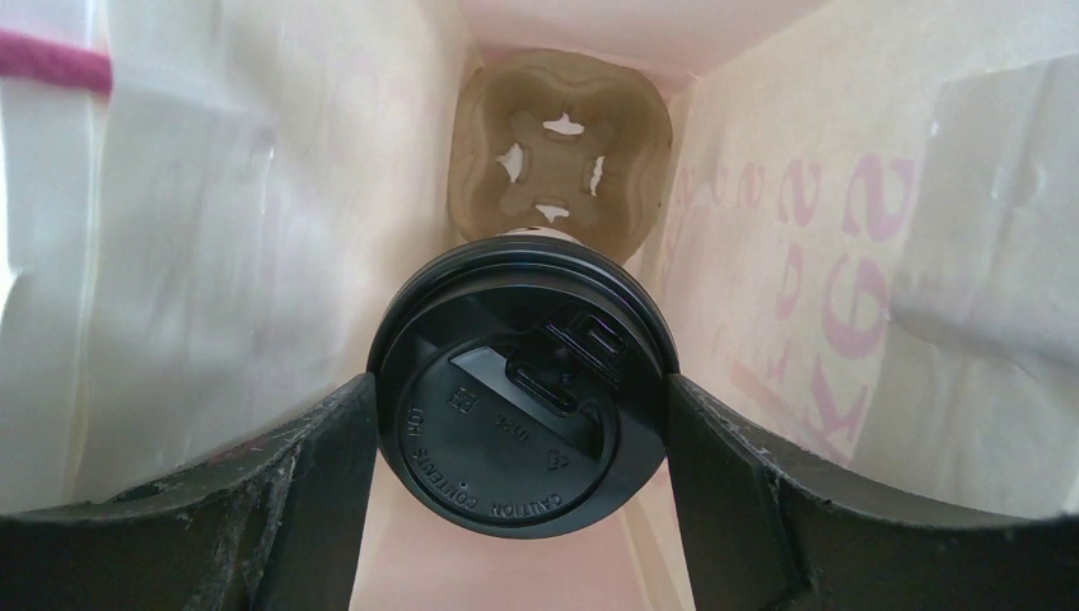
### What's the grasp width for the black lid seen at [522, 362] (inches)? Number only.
3

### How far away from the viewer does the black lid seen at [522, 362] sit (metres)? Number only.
0.13

